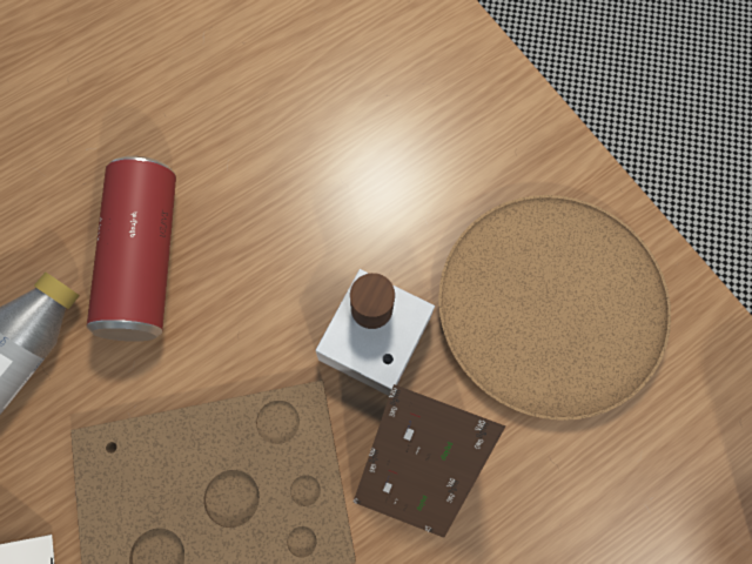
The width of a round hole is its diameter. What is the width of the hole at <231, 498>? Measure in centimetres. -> 3.9
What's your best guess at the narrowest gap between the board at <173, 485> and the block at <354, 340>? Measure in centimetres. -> 1.3
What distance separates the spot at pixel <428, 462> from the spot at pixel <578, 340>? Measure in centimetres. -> 16.9
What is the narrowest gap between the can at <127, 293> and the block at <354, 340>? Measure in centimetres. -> 11.6
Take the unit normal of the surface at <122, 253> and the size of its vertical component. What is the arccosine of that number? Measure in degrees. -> 4
